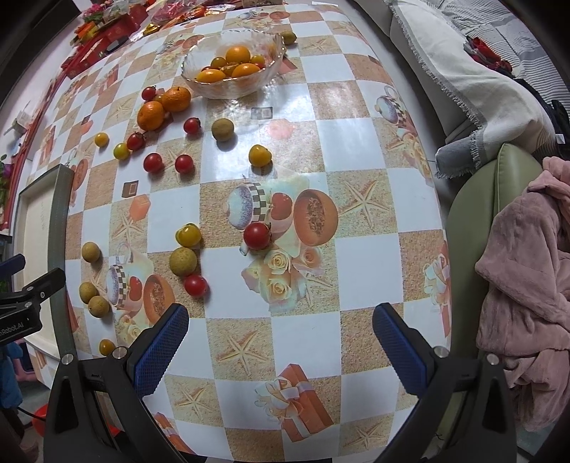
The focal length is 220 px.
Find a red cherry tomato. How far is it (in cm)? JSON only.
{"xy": [195, 283], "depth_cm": 17.8}
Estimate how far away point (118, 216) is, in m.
0.20
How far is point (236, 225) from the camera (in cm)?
20.0
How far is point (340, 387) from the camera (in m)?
0.17
